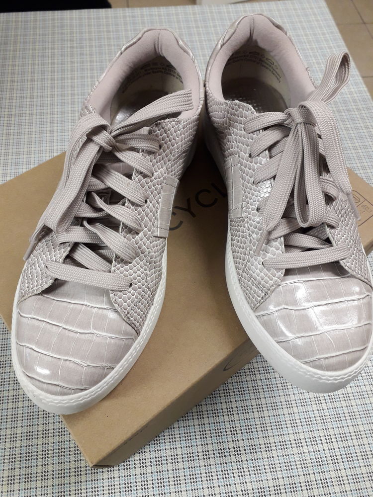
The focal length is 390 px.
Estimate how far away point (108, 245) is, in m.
0.231
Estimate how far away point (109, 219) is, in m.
0.231
